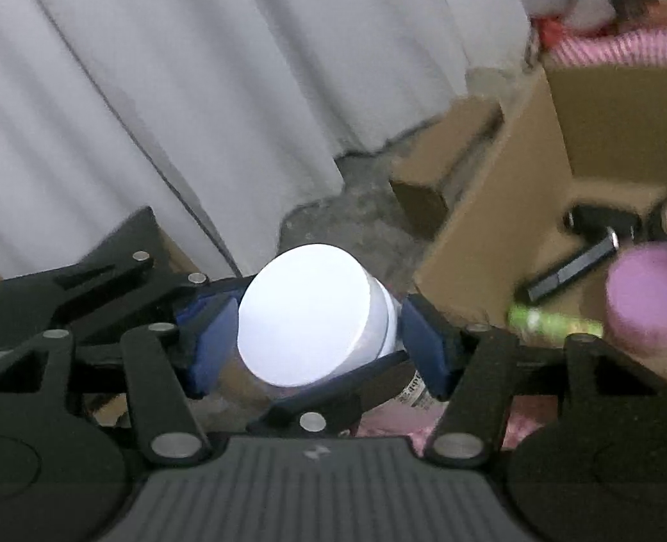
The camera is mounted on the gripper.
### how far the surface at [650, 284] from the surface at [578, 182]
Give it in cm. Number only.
13.0

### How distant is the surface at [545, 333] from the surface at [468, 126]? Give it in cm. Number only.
80.2

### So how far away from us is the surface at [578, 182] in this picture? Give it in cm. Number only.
36.9

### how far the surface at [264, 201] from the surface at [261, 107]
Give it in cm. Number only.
25.0

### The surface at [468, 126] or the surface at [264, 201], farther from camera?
surface at [264, 201]

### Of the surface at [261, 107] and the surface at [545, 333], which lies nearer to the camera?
surface at [545, 333]

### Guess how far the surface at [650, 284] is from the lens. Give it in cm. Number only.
27.3

